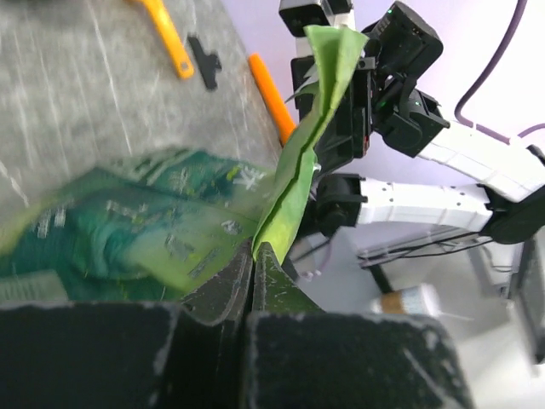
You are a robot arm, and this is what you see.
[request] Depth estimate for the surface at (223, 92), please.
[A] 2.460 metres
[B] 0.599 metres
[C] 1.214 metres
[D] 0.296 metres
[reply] B
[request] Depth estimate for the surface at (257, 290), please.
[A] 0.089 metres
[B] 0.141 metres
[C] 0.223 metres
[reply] A
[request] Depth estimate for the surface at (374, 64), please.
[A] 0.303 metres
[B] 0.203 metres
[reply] A
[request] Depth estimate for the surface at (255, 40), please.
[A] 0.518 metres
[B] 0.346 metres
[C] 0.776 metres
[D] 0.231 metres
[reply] C
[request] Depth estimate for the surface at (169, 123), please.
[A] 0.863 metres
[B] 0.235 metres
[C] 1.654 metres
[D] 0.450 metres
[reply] D
